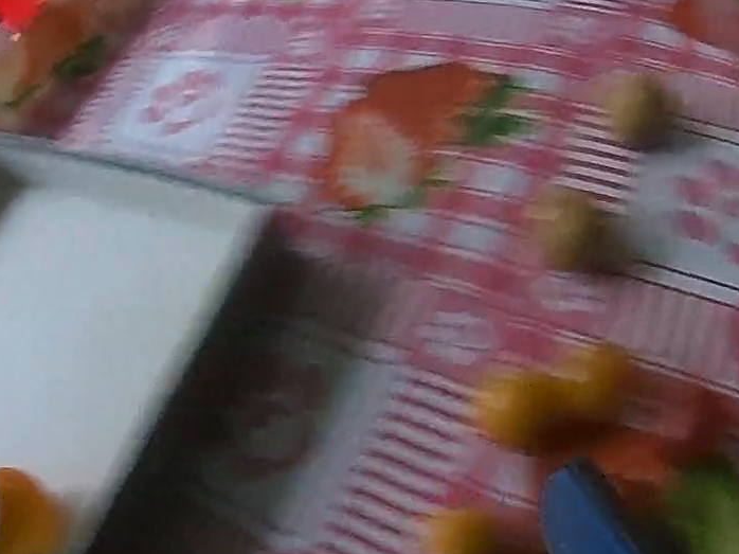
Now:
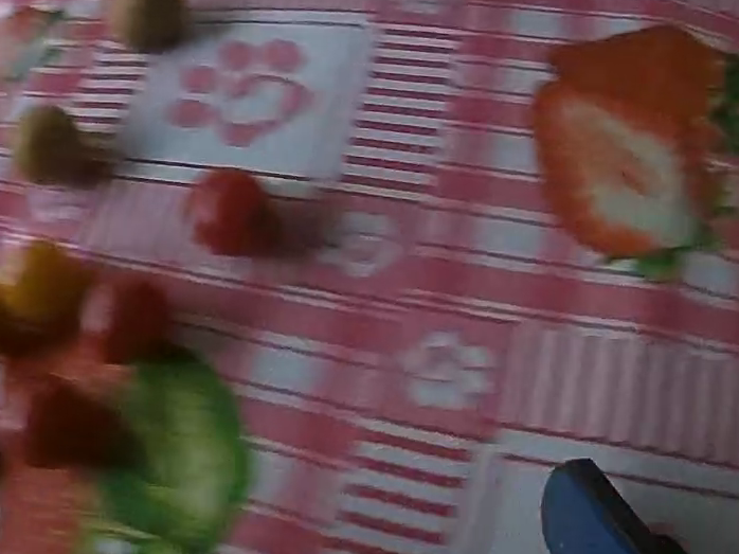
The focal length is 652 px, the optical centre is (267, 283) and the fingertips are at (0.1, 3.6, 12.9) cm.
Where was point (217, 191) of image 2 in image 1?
out of view
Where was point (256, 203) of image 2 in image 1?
out of view
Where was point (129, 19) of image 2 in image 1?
[632, 115]
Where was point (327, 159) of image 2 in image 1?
out of view
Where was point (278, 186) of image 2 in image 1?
out of view
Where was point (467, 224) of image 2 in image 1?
out of view
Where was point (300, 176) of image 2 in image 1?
out of view
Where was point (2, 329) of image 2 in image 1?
[560, 425]
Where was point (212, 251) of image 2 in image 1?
out of view
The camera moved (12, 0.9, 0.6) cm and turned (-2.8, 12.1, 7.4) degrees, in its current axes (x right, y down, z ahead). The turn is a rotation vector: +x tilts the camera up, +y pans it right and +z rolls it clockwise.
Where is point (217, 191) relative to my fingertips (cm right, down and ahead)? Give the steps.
In image 1: out of view, so can't triangulate
Depth ~ 16.0 cm
Right of the camera = (x - centre x) * depth / focal length = (217 - 267) * 16.0 / 652 = -1.2 cm
Down from the camera = (y - centre y) * depth / focal length = (191 - 283) * 16.0 / 652 = -2.3 cm
Offset = (right, down, depth) - fingertips = (-1.2, -2.3, 16.0) - (0.1, 3.6, 12.9) = (-1.3, -5.9, 3.1) cm
Between the fingers? no
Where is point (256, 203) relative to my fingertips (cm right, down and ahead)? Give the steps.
In image 1: out of view, so can't triangulate
Depth ~ 15.8 cm
Right of the camera = (x - centre x) * depth / focal length = (256 - 267) * 15.8 / 652 = -0.3 cm
Down from the camera = (y - centre y) * depth / focal length = (203 - 283) * 15.8 / 652 = -1.9 cm
Offset = (right, down, depth) - fingertips = (-0.3, -1.9, 15.8) - (0.1, 3.6, 12.9) = (-0.4, -5.5, 2.9) cm
Between the fingers? no
